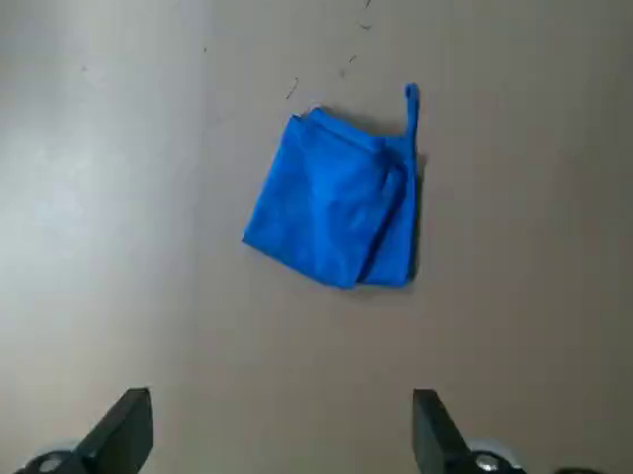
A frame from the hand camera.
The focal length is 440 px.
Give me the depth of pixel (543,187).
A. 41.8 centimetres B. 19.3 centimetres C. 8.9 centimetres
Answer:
A
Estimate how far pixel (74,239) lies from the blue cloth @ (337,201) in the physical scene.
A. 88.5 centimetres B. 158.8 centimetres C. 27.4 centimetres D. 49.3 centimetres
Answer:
C
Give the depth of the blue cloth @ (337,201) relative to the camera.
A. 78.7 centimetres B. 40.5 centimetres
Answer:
B
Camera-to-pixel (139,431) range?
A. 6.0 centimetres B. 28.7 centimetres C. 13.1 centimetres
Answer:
C
